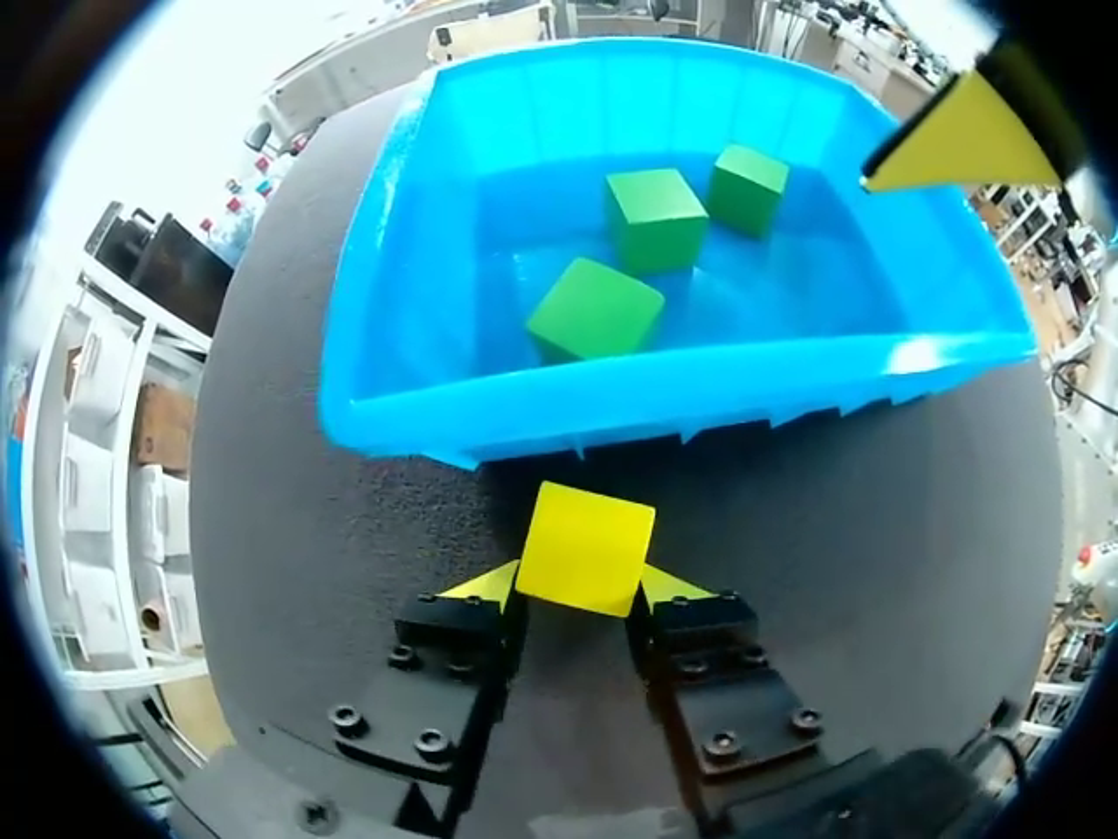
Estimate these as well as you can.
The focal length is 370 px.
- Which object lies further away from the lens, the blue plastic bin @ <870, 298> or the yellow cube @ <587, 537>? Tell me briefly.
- The blue plastic bin is the farther one.
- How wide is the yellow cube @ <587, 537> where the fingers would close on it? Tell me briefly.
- The yellow cube @ <587, 537>: about 3.0 cm.
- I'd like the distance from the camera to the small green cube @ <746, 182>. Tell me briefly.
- That's 10.7 cm.
